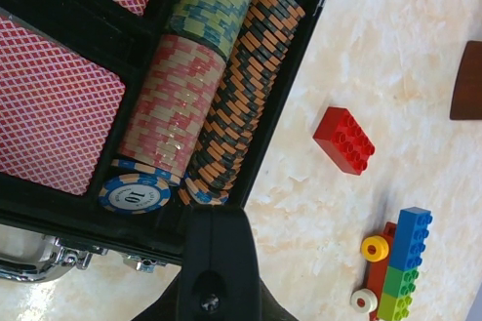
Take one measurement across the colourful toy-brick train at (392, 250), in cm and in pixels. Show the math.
Real size ≈ 12.9 cm
Edge pixels: (376, 320), (402, 210)
Apparent size = √((402 - 376)² + (320 - 210)²) = 113 px
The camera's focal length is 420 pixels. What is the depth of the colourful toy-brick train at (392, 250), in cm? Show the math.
Depth = focal length · real size / apparent size = 420 · 12.9 / 113 = 47.9 cm
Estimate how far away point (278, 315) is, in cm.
9.9
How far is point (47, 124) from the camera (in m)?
0.199
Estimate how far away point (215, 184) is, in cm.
25.4
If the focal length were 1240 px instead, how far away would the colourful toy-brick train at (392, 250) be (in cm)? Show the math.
Depth = focal length · real size / apparent size = 1240 · 12.9 / 113 = 141.6 cm
